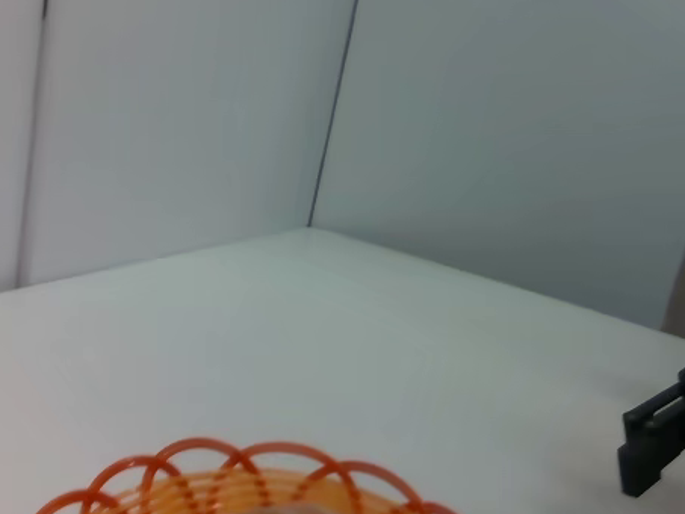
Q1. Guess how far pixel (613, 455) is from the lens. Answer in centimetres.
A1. 51.7 cm

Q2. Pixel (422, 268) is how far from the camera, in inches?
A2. 33.2 in

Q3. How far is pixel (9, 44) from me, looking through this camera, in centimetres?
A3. 51.6 cm

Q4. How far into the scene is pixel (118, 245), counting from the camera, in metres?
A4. 0.656 m

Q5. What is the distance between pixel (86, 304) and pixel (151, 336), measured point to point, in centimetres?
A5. 6.0 cm

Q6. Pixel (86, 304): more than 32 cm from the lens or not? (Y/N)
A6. Y

